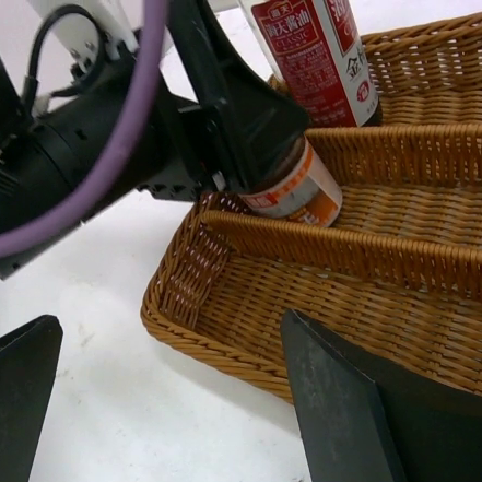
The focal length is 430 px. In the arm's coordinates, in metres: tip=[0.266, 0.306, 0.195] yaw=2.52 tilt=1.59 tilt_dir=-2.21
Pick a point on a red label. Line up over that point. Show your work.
Red label: pixel (290, 26)
Where the gripper would land: (333, 454)
Error right in the picture ≈ 0.075 m (measured parallel to the ground, though from here the point appears left of the landing spot)
Error up in the picture ≈ 0.210 m
Picture right, in the arm's axes = (cos(yaw), sin(yaw)) = (cos(2.52), sin(2.52)) = (-0.813, 0.582)
Picture up, in the arm's axes = (-sin(yaw), cos(yaw)) = (-0.582, -0.813)
Move = error right * picture right + error up * picture up = 0.075 * (-0.813, 0.582) + 0.210 * (-0.582, -0.813) = (-0.183, -0.127) m
Goal = tip + move = (0.266, 0.306) + (-0.183, -0.127) = (0.083, 0.179) m
Length of the move = sqrt((-0.183)^2 + (-0.127)^2) = 0.223 m
Lined up before the move (within 0.02 m)? 0.223 >= 0.02, so no
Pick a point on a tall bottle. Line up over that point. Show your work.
Tall bottle: pixel (309, 40)
Where the gripper would land: (333, 454)
Error right in the picture ≈ 0.081 m (measured parallel to the ground, though from here the point appears left of the landing spot)
Error up in the picture ≈ 0.211 m
Picture right, in the arm's axes = (cos(yaw), sin(yaw)) = (cos(2.52), sin(2.52)) = (-0.813, 0.582)
Picture up, in the arm's axes = (-sin(yaw), cos(yaw)) = (-0.582, -0.813)
Move = error right * picture right + error up * picture up = 0.081 * (-0.813, 0.582) + 0.211 * (-0.582, -0.813) = (-0.189, -0.124) m
Goal = tip + move = (0.266, 0.306) + (-0.189, -0.124) = (0.077, 0.182) m
Length of the move = sqrt((-0.189)^2 + (-0.124)^2) = 0.226 m
Lined up before the move (within 0.02 m)? 0.226 >= 0.02, so no
